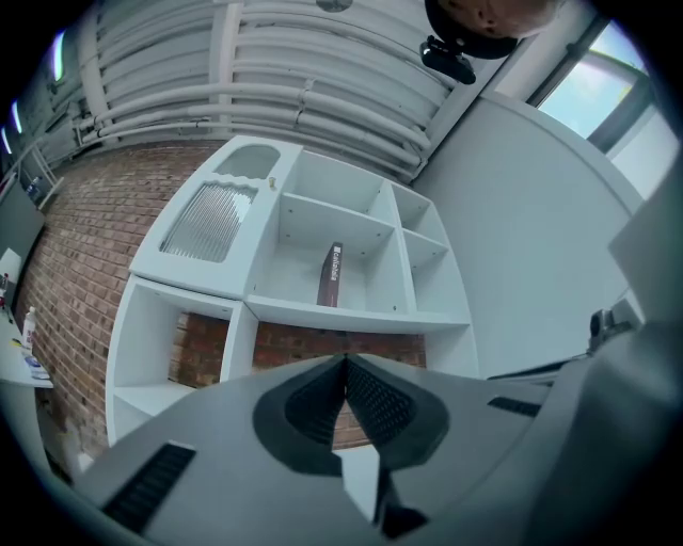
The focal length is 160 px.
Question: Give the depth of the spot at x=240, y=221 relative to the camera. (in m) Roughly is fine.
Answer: 0.33 metres

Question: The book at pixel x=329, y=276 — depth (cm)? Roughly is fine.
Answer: 46 centimetres

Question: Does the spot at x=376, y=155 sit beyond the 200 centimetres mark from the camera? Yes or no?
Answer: no

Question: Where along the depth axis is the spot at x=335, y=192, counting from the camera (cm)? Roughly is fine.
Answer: 74 centimetres

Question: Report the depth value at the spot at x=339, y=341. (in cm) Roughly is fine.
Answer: 60 centimetres

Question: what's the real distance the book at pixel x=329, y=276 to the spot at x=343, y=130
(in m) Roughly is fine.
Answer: 1.12 metres

